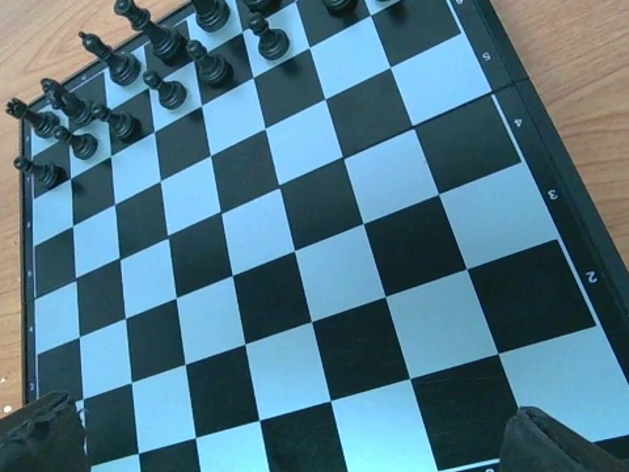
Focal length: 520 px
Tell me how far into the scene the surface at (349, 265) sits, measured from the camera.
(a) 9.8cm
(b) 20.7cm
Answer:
(b) 20.7cm
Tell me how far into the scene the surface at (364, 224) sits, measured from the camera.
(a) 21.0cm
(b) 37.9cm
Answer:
(a) 21.0cm
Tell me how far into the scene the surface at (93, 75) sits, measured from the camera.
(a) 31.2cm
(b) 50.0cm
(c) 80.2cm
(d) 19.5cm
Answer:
(a) 31.2cm
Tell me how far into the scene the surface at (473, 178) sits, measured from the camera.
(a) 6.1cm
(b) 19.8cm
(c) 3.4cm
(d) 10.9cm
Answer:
(b) 19.8cm
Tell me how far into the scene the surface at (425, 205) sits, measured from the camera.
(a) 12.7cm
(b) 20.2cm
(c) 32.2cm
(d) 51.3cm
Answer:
(b) 20.2cm
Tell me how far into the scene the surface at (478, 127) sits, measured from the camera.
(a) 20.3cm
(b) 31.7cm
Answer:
(a) 20.3cm
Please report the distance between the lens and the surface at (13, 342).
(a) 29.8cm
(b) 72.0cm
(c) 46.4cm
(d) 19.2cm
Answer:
(a) 29.8cm
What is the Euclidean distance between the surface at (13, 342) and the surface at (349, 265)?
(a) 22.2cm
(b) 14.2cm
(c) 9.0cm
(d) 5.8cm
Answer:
(a) 22.2cm
